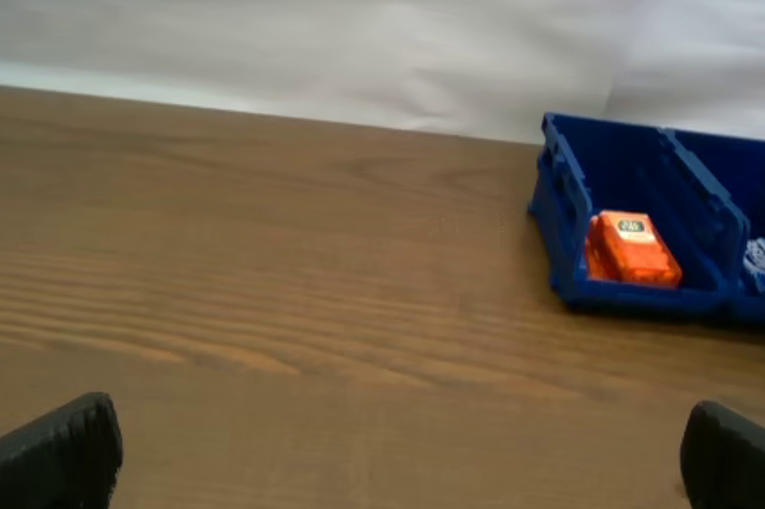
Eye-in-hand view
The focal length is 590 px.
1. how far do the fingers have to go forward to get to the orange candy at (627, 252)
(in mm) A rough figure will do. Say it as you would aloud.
Two hundred sixty-three millimetres
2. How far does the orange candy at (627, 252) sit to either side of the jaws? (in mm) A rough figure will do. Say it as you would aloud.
Right one hundred thirty-six millimetres
